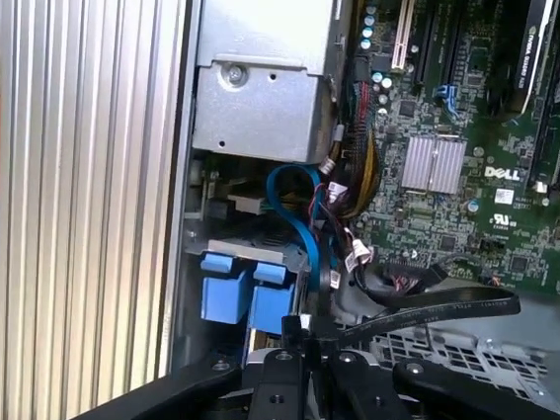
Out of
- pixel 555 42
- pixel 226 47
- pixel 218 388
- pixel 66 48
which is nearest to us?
pixel 218 388

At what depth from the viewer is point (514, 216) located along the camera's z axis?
316 mm

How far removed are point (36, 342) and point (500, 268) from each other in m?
0.49

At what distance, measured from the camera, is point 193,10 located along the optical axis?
19.4 centimetres

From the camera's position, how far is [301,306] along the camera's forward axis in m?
0.24

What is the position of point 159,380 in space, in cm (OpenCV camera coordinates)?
(-3.1, 4.4, 9.9)

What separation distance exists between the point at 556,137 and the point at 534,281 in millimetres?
118

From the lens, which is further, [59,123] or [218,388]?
[59,123]

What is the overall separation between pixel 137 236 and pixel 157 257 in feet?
0.10

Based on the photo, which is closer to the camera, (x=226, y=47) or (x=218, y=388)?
(x=218, y=388)

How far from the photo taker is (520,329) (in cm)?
33.9

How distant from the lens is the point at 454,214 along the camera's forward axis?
0.32m

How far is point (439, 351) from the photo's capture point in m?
0.33

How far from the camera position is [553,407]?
26.7 cm

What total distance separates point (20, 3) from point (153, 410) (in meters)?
0.47

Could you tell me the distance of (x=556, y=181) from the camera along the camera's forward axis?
11.59 inches

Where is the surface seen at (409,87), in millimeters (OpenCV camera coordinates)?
(105, -99, 317)
